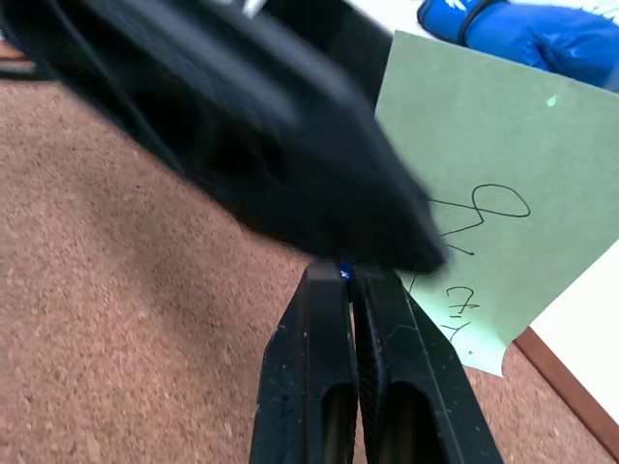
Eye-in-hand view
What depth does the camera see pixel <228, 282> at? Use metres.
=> It's 0.166 metres away.
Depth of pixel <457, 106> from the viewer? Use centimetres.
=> I'd estimate 8.2 centimetres.
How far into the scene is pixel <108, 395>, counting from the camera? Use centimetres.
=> Maybe 12.4 centimetres.
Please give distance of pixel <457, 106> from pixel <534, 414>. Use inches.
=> I'd say 6.4 inches.
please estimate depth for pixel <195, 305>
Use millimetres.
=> Around 154 millimetres.
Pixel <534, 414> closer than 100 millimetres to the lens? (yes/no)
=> no
